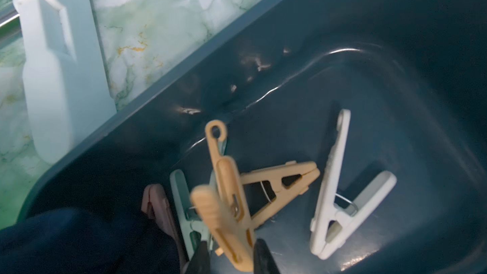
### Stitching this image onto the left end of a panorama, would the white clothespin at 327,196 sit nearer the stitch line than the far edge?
yes

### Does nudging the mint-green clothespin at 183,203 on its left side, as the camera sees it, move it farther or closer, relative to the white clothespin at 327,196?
closer

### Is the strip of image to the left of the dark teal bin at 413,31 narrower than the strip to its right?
no

